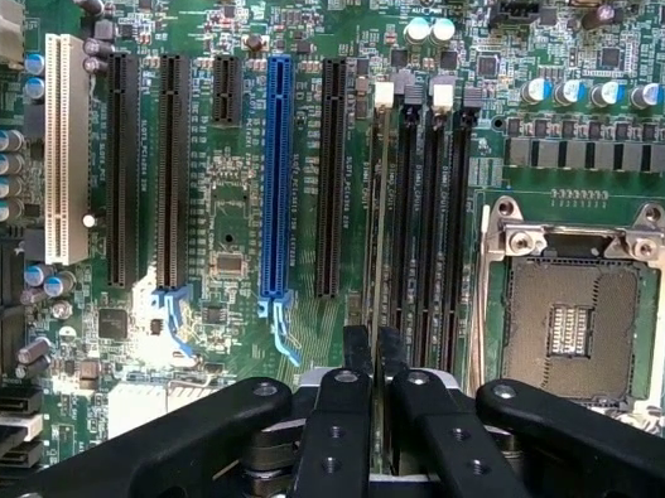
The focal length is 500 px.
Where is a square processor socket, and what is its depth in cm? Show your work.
Pixel: (574, 327)
Edge pixels: (506, 324), (634, 334)
Apparent size = √((634 − 506)² + (334 − 324)²) = 128 px
True size ≈ 5.0 cm
Distance = focal length × true size ÷ apparent size = 500 × 5.0 ÷ 128 = 19.5 cm
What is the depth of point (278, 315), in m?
0.183
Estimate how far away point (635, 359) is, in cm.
19.2
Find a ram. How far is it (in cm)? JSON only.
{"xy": [377, 222], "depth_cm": 18.6}
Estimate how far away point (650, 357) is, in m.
0.192
